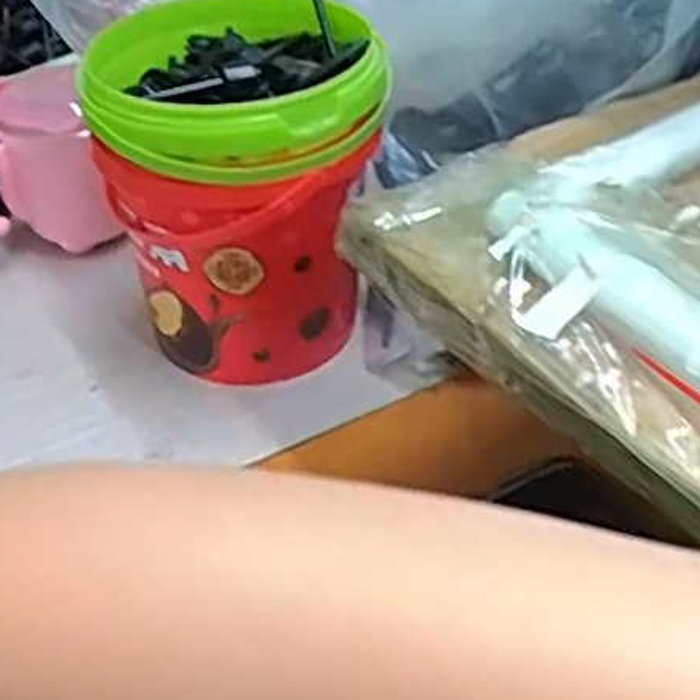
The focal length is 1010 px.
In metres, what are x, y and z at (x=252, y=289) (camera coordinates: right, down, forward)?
(-0.044, -0.027, 0.452)

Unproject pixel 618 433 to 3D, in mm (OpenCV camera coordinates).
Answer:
(72, 22, 277)

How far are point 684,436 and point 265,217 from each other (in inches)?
8.22

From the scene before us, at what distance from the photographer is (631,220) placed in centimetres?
32.4

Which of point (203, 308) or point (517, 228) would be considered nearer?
point (517, 228)

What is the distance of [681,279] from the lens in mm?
297

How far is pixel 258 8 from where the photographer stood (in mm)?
493

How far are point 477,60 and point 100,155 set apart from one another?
0.748 feet

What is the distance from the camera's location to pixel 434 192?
362mm

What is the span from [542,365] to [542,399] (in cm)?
1.1

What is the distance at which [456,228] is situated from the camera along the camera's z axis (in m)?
0.34

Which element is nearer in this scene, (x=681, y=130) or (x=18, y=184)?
(x=681, y=130)

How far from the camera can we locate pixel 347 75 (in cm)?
41.1

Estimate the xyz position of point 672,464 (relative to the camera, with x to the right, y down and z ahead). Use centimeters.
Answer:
(8.3, 2.9, 26.6)

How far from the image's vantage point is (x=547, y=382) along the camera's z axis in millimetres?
298

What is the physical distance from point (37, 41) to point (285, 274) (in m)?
0.30

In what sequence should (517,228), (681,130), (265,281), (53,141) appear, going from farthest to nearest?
(53,141), (265,281), (681,130), (517,228)

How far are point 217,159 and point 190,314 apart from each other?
0.10 meters

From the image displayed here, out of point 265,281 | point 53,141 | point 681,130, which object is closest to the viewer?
point 681,130

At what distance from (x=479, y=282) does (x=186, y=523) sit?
0.549ft

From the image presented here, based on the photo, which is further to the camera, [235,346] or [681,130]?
[235,346]

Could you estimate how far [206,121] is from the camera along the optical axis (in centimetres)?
38.5

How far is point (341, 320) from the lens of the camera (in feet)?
1.61
